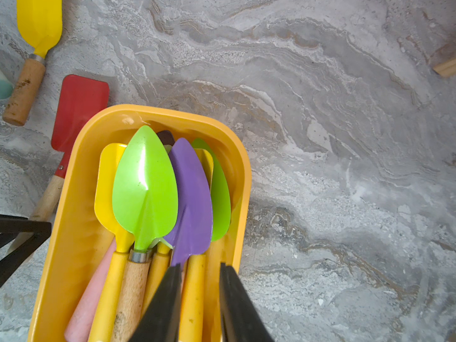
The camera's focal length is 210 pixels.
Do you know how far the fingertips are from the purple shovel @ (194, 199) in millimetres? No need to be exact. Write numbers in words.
Ninety-eight millimetres
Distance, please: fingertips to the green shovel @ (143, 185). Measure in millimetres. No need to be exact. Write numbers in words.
One hundred thirteen millimetres
